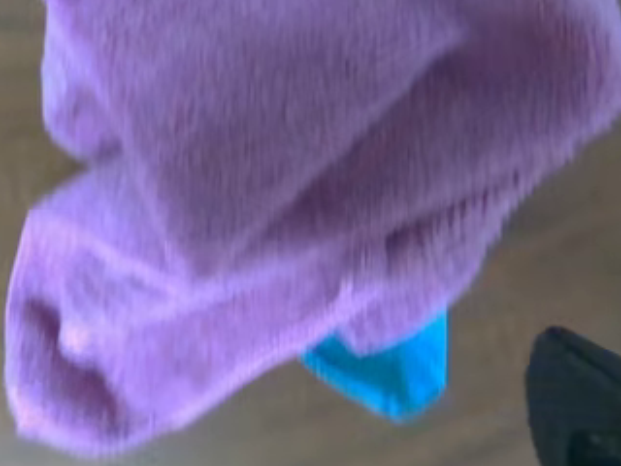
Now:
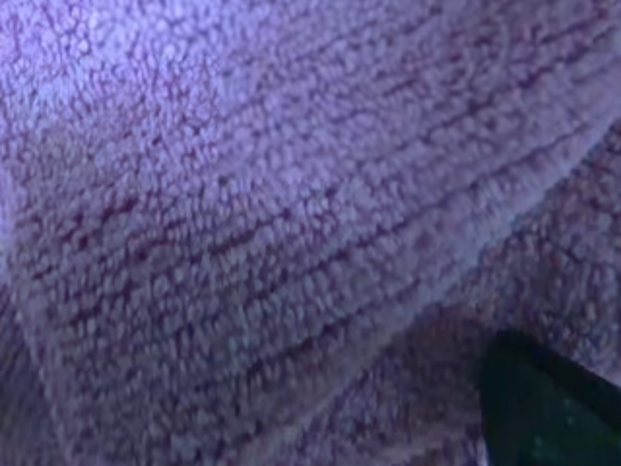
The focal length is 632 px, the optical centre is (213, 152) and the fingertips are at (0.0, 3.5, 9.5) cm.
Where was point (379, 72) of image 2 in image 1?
[306, 55]
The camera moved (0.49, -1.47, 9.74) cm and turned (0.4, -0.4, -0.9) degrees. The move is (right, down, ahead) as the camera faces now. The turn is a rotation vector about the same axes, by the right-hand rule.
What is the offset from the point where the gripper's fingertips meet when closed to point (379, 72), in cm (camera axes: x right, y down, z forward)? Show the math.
Match in image 1: (306, 55)
Lens distortion: small
With the camera's turn undone = (306, 55) rotated by (-0.4, 0.4, 0.9) degrees = (312, 61)
Disparity in x = 312 - 379 = -67 px
Pixels from centre = 312 - 213 = 99 px
Depth = (focal length * move right - pixels from centre * move ahead) / disparity = (632 * 0.49 - 99 * 9.74) / (-67) = (309.68 - 964.26) / (-67) = -654.58 / (-67) = 9.8 cm
Right of the camera = (x - centre x) * depth / focal length = (379 - 213) * 9.8 / 632 = 2.6 cm
Down from the camera = (y - centre y) * depth / focal length = (72 - 152) * 9.8 / 632 = -1.2 cm
From the fingertips = (right, down, depth) - fingertips = (2.6, -1.2, 9.8) - (0.0, 3.5, 9.5) = (2.6, -4.7, 0.3) cm
Between the fingers? no
